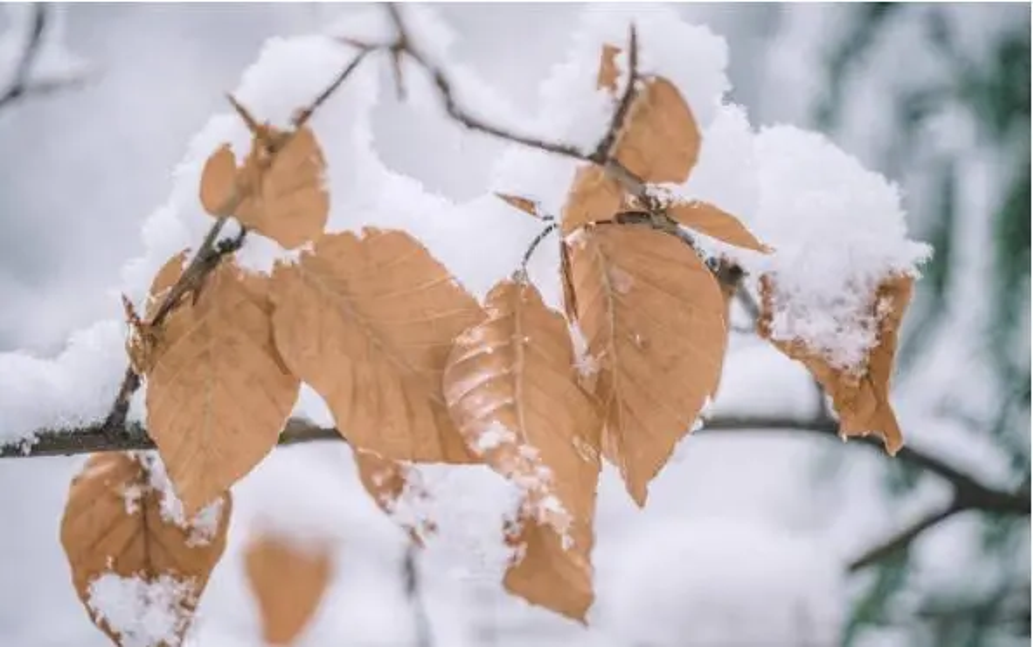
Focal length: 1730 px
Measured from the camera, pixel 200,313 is 38.5 cm away.
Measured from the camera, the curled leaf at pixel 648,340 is 37.9 cm away.
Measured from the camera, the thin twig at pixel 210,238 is 38.2 cm away.
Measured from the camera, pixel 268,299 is 38.4 cm away.
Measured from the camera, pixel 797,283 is 43.3 cm away.
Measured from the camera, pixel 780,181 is 47.2 cm away.
